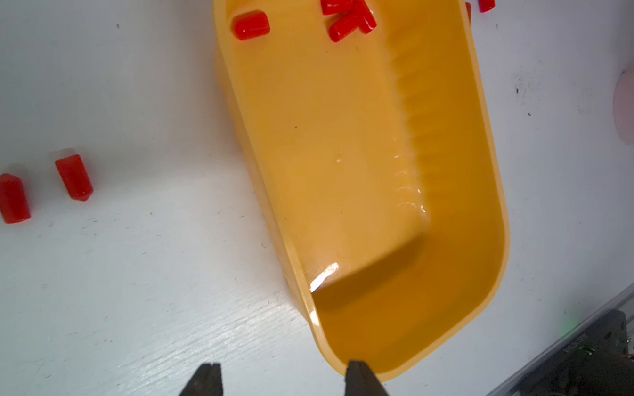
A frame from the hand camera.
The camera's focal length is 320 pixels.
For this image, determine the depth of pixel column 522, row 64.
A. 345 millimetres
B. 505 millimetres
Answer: A
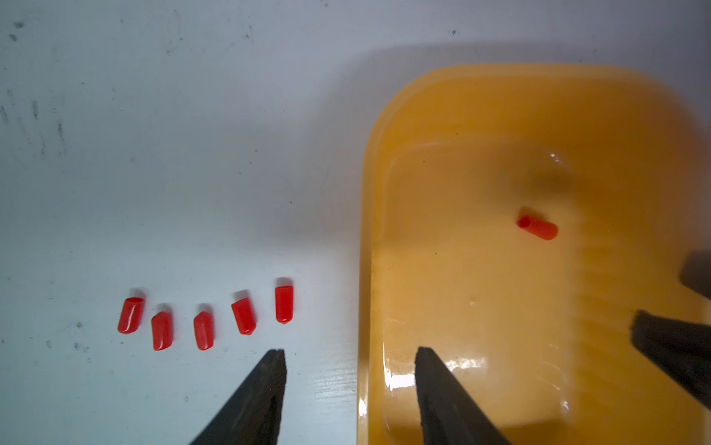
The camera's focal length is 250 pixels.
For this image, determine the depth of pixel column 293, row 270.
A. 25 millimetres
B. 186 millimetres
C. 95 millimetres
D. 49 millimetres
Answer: B
